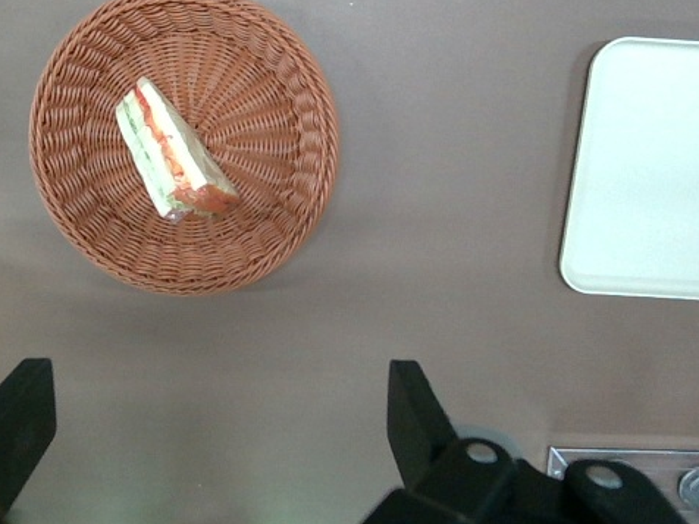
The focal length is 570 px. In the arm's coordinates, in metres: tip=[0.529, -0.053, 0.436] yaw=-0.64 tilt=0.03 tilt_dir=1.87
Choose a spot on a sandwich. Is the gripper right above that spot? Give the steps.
Sandwich: at (184, 179)
Spot straight below the gripper: (265, 177)
Error right in the picture: about -0.065 m
Error up in the picture: about 0.013 m
Picture right, in the arm's axes = (cos(yaw), sin(yaw)) = (cos(-0.64), sin(-0.64)) = (0.802, -0.597)
Picture up, in the arm's axes = (-sin(yaw), cos(yaw)) = (0.597, 0.802)
Move = error right * picture right + error up * picture up = -0.065 * (0.802, -0.597) + 0.013 * (0.597, 0.802) = (-0.044, 0.049) m
Goal = tip + move = (0.529, -0.053) + (-0.044, 0.049) = (0.485, -0.004) m
Length of the move = sqrt((-0.044)^2 + 0.049^2) = 0.066 m
Lined up (within 0.02 m)? 0.066 >= 0.02, so no
